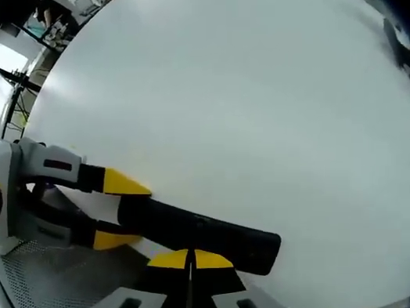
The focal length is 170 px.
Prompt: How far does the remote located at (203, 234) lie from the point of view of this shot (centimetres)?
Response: Approximately 12.4 cm.

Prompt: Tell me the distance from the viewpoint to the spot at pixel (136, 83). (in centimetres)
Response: Approximately 19.7 cm.

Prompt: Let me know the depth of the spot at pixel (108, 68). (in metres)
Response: Approximately 0.230 m.

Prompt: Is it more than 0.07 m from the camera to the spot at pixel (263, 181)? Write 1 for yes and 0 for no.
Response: 1

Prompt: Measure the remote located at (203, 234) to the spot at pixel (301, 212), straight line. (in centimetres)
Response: Approximately 8.6 cm.

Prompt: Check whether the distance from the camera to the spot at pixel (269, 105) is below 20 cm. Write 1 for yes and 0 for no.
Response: 1

